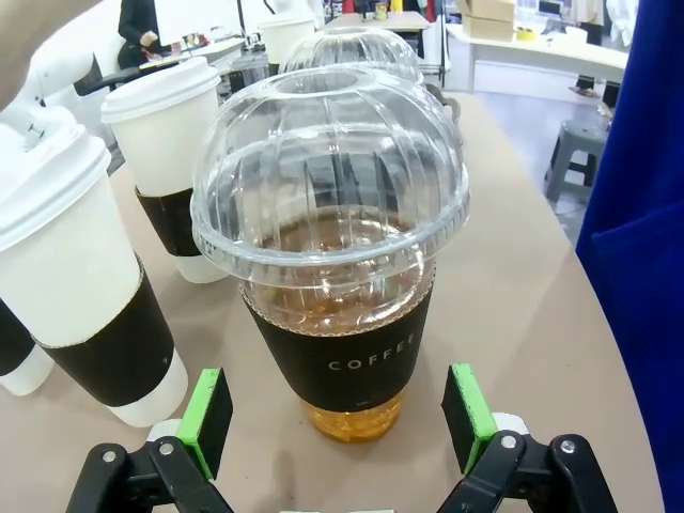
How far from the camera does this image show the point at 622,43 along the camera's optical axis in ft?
7.985

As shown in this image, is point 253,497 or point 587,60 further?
point 587,60

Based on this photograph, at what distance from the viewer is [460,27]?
155.6 centimetres

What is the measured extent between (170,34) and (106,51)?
1.483 meters

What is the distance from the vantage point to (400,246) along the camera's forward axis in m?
0.095

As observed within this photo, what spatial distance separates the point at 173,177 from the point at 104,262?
109 millimetres

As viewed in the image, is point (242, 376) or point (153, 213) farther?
point (153, 213)

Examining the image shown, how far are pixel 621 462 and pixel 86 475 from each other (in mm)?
251

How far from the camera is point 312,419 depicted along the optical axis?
0.647 feet

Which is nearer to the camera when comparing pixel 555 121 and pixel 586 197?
pixel 586 197

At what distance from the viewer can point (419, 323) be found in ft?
0.462

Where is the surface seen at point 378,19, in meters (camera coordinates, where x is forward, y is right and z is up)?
(2.220, 0.241, 1.661)

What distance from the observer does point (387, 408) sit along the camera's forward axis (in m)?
0.178

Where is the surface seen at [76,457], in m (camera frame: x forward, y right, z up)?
(0.189, -0.174, -0.124)

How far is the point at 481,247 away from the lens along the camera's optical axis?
319mm

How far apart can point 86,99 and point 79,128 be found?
3.327 meters

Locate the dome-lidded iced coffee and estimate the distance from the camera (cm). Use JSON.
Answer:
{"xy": [332, 268], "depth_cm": 9.5}

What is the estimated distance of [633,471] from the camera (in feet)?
0.511
